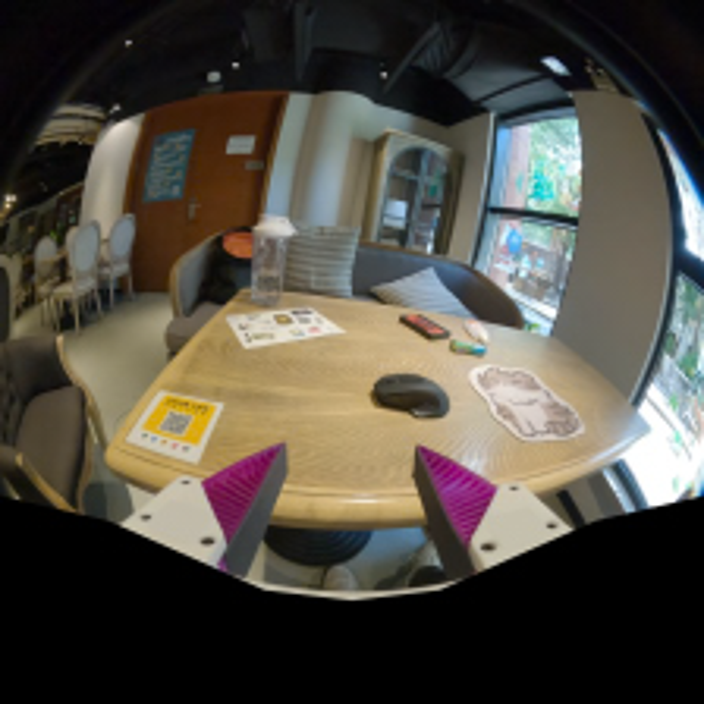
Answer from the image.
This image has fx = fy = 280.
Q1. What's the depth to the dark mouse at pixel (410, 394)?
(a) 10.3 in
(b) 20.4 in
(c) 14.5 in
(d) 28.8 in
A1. (c)

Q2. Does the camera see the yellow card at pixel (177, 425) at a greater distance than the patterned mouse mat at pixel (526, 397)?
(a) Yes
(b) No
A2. (b)

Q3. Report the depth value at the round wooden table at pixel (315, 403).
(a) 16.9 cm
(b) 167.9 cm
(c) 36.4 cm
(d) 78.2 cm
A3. (c)

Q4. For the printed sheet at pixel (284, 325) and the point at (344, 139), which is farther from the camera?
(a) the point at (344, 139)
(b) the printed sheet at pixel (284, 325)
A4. (a)

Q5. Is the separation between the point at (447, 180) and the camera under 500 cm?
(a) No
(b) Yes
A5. (b)

